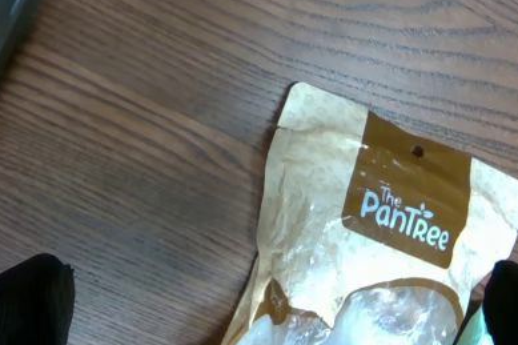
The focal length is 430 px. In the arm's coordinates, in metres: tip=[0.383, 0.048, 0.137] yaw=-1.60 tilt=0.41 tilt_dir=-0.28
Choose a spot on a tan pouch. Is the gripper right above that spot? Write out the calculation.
Tan pouch: pixel (392, 215)
Spot straight below the gripper: (242, 174)
Gap right in the image ≈ 0.072 m
Gap up in the image ≈ -0.016 m
Image right, in the arm's axes = (cos(yaw), sin(yaw)) = (cos(-1.60), sin(-1.60)) = (-0.029, -1.000)
Image up, in the arm's axes = (-sin(yaw), cos(yaw)) = (1.000, -0.029)
Move = gap right × image right + gap up × image up = 0.072 × (-0.029, -1.000) + (-0.016) × (1.000, -0.029) = (-0.018, -0.072) m
Goal = tip + move = (0.383, 0.048) + (-0.018, -0.072) = (0.365, -0.024) m
Distance to move = √((-0.018)² + (-0.072)²) = 0.074 m
Lined up (within 0.02 m)? 0.074 ≥ 0.02, so no
